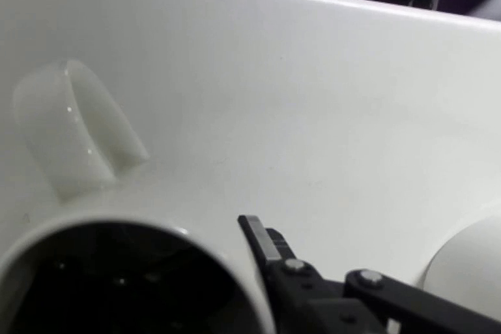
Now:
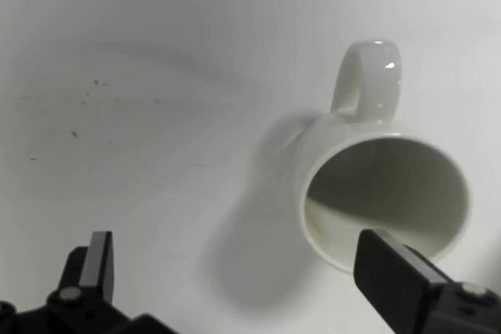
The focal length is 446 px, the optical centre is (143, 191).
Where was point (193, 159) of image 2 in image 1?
out of view
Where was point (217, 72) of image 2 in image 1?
[13, 106]
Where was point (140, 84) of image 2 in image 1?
out of view
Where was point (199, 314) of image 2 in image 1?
out of view
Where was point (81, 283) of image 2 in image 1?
on the gripper
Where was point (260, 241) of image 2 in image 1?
hidden
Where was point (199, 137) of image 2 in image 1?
out of view
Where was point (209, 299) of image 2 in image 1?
out of view
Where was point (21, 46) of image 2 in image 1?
out of view
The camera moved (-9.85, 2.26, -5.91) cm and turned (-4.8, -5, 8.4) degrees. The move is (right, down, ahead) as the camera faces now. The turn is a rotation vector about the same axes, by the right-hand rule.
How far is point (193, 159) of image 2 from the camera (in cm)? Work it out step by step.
Match in image 1: out of view, so can't triangulate
Estimated depth ~ 30.8 cm
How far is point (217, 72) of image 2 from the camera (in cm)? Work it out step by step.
Match in image 1: (13, 106)
Lens distortion: small
Corrected for the turn = (13, 106) rotated by (4.8, 5, -8.4) degrees = (39, 86)
Parallax in x = 39 - 217 = -178 px
Pixels from centre = 39 - 143 = -104 px
Depth = (focal length * move right - pixels from centre * move ahead) / parallax = (446 * (-9.85) - (-104) * (-5.91)) / (-178) = (-4393.1 - 614.64) / (-178) = -5007.74 / (-178) = 28.1 cm
